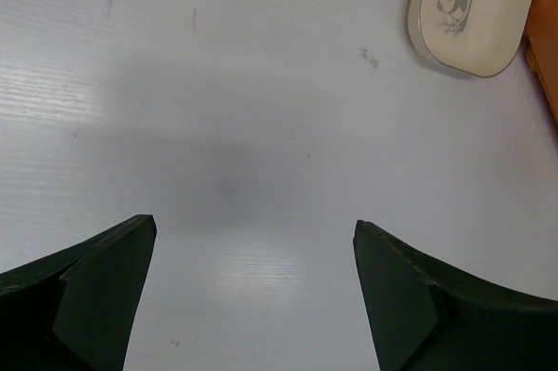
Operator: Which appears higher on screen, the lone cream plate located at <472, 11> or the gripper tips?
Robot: The lone cream plate located at <472, 11>.
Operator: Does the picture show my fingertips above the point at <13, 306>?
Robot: Yes.
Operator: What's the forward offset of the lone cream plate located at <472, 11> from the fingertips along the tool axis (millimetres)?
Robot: 322 mm.
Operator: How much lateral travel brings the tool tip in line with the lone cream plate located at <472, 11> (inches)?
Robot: 9.0 in to the right.
